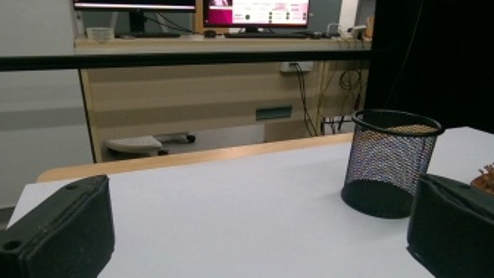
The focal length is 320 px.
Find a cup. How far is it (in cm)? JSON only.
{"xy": [394, 136], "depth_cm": 30.5}
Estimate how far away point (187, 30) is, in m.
1.84
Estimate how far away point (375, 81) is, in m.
1.46
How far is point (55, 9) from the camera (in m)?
1.18
